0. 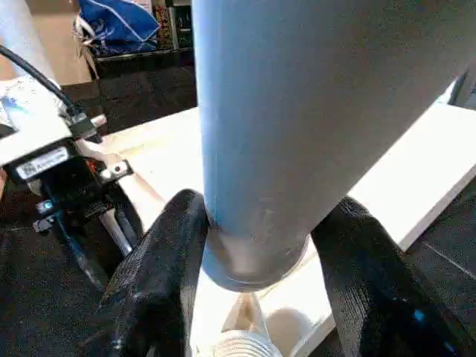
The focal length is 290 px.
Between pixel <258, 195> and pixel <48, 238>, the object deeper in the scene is pixel <48, 238>.
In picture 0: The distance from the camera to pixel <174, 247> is 70 mm.
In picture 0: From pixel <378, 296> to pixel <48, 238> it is 325 mm.
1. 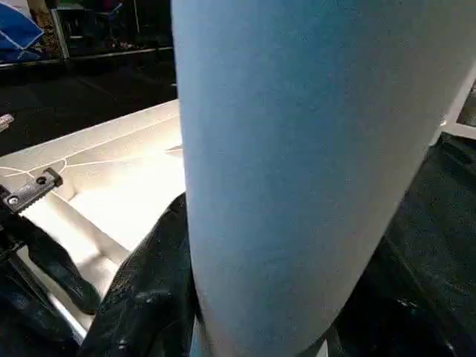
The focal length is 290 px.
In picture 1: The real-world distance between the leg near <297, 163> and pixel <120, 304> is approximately 46 mm.
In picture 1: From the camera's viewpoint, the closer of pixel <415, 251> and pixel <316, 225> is pixel <316, 225>.
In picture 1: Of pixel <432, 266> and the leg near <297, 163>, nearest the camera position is the leg near <297, 163>.
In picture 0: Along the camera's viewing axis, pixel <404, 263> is 67 mm out.
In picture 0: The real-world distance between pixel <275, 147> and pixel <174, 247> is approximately 35 mm.
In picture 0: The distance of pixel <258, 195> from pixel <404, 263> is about 37 mm.
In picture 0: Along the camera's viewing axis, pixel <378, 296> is 63 mm out.
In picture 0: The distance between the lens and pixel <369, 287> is 66 mm.
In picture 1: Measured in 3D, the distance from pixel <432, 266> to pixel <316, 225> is 269 mm.
